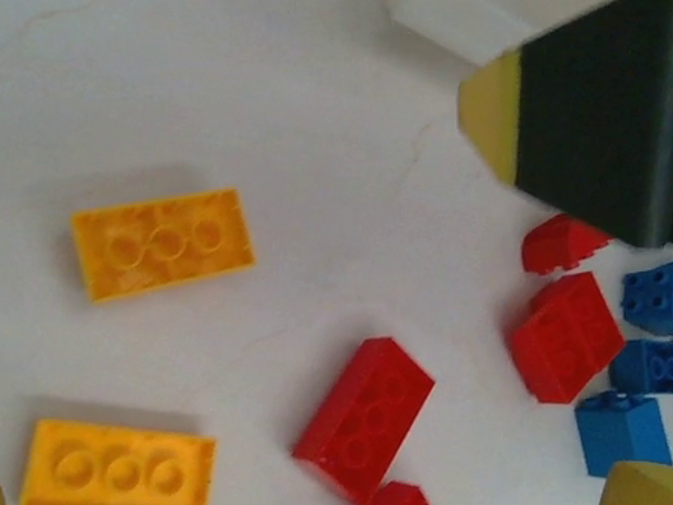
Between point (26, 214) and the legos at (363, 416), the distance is 0.151m.
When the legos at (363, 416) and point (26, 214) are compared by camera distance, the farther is the legos at (363, 416).
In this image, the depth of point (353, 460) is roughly 0.237m.
